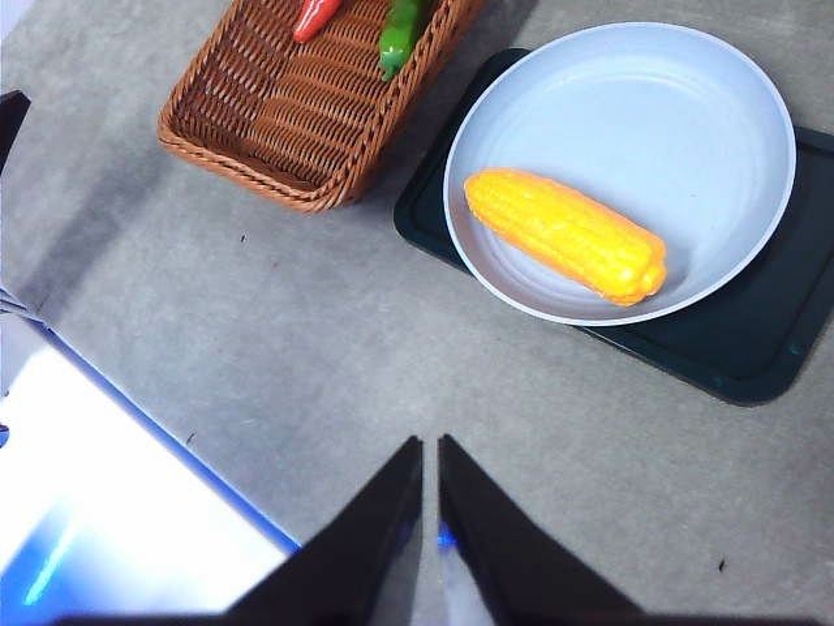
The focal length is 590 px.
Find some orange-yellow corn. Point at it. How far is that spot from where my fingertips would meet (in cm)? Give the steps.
Where the fingertips would meet: at (432, 452), depth ≈ 12.3 cm
Orange-yellow corn: at (564, 235), depth ≈ 32.2 cm
Forward = object depth - fingertip depth = 32.2 - 12.3 = 19.9 cm
Right of the fingertips ≈ 7.4 cm
Down from the fingertips ≈ -7.1 cm
Distance = √(forward² + right² + down²) = √(19.9² + 7.4² + (-7.1)²) = 22.4 cm
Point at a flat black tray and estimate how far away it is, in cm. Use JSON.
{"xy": [757, 325], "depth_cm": 31.6}
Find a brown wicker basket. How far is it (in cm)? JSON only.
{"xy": [280, 138], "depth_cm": 47.3}
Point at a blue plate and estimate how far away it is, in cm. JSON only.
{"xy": [691, 106], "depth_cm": 36.6}
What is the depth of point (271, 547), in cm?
37.6
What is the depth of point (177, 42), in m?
0.574
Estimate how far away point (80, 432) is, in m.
0.462
